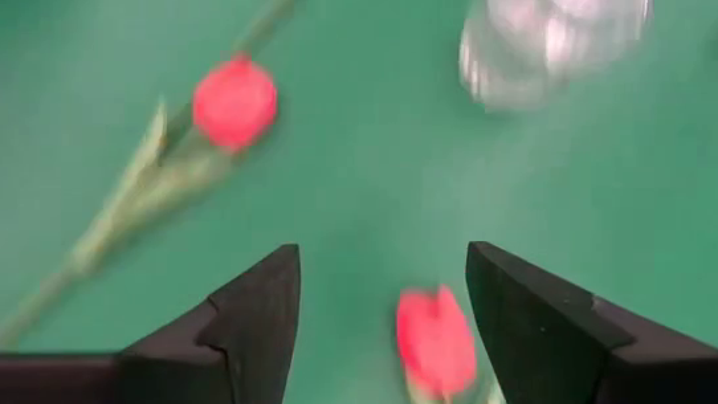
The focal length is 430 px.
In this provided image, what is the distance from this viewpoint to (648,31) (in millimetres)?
270

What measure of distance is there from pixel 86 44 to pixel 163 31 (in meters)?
0.051

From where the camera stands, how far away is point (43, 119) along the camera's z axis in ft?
0.842

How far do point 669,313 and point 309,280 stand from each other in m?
0.205

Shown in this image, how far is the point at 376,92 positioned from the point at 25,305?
248mm

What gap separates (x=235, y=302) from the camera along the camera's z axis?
71 mm

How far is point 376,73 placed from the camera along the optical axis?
0.868ft

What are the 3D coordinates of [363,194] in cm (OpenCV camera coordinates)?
(0.2, -0.5, 25.6)

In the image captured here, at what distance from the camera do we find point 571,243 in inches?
10.06

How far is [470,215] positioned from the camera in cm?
25.6

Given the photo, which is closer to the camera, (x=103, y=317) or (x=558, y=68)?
(x=558, y=68)

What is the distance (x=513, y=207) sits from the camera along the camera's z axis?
25.7 centimetres

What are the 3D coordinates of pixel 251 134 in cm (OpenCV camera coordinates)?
(-6.2, -3.8, 24.0)

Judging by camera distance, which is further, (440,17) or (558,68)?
(440,17)

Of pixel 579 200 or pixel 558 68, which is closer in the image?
pixel 558 68

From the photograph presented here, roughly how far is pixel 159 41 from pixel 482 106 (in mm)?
207

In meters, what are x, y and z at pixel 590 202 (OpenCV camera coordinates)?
(0.135, 0.000, 0.258)

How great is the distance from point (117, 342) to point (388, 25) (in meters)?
0.253

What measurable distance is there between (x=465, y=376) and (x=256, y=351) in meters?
0.186

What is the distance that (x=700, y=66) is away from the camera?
268 millimetres

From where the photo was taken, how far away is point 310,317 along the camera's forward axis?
248mm
